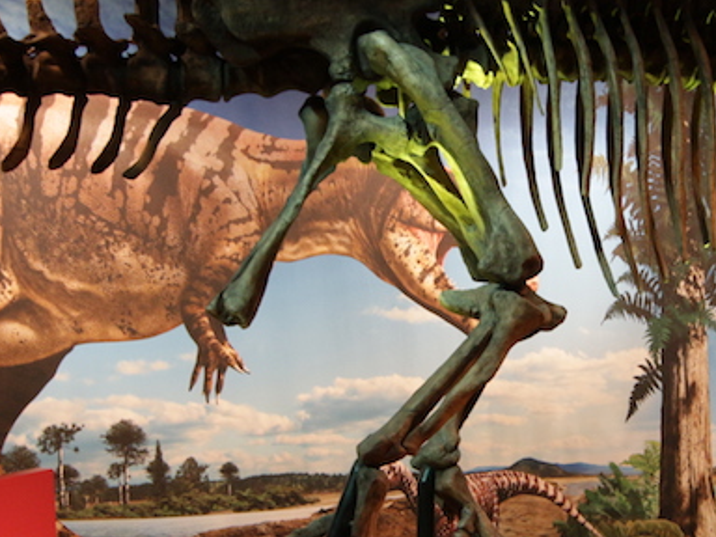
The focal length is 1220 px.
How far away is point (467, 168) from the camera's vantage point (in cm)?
475

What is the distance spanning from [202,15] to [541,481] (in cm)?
413

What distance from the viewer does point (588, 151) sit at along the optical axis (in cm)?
510

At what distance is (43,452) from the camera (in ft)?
21.9

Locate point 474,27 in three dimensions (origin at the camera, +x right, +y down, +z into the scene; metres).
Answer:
(0.50, -1.02, 5.26)

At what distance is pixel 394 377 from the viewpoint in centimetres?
752

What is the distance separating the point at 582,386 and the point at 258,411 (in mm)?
2334

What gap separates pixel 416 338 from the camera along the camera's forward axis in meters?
7.62

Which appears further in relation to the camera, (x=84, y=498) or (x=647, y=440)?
(x=647, y=440)

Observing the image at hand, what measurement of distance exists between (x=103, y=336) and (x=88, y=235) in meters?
0.55

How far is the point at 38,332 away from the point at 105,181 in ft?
2.90

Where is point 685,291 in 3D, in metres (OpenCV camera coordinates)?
(2.36, 0.16, 8.62)

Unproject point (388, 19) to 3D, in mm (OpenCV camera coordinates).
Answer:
(136, -1011, 5093)

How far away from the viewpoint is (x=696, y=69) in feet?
18.3

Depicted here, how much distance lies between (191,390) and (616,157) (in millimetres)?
2996

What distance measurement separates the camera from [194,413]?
7.03 meters

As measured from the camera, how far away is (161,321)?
22.9 feet

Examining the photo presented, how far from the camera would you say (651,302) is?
8.52 meters

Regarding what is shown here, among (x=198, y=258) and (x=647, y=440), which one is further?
(x=647, y=440)

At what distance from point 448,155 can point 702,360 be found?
4332 millimetres
